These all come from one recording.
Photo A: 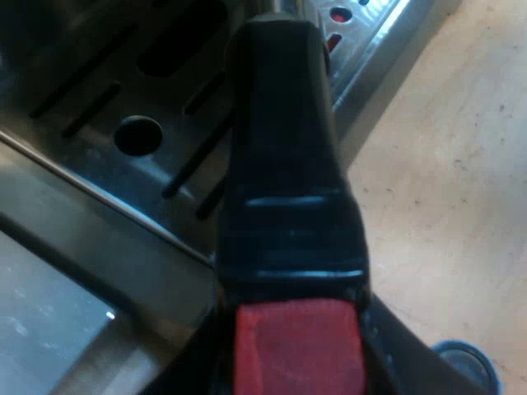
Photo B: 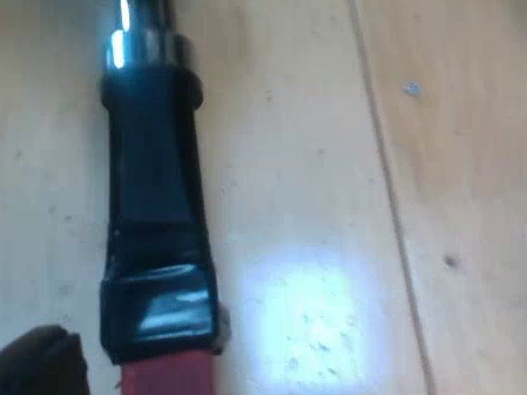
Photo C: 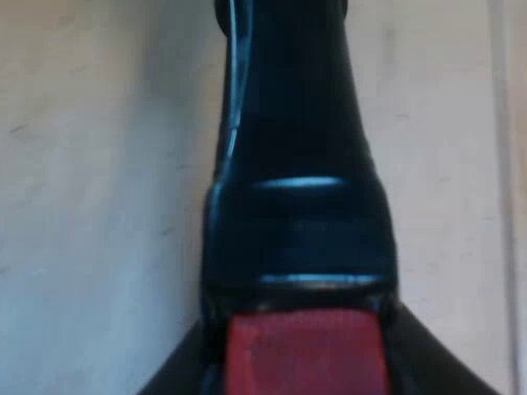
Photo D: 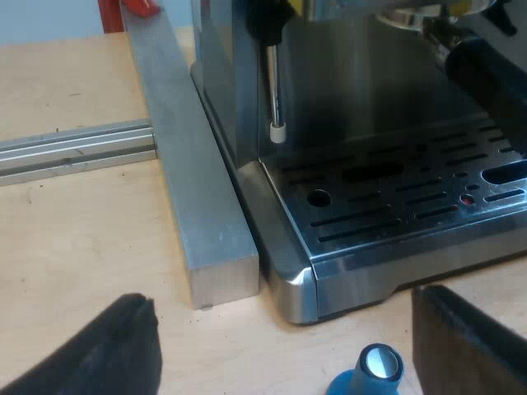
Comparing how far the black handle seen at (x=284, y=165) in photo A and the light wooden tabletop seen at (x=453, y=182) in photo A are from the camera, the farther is the light wooden tabletop.
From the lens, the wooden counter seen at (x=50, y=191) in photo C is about 227 mm away.
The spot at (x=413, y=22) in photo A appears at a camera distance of 251 mm.
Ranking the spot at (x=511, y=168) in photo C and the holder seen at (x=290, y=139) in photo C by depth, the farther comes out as the spot at (x=511, y=168) in photo C.
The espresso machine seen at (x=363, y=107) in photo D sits 418 mm from the camera.
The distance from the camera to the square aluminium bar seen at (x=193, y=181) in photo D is 406 mm.
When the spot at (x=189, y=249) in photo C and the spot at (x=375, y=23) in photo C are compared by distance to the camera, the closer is the spot at (x=189, y=249) in photo C.
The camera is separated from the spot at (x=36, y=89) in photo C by 243 mm.
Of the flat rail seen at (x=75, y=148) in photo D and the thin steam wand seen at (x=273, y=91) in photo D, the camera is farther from the flat rail.
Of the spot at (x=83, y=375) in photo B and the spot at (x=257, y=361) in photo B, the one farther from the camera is the spot at (x=257, y=361) in photo B.
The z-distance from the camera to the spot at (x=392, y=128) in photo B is 277 mm.
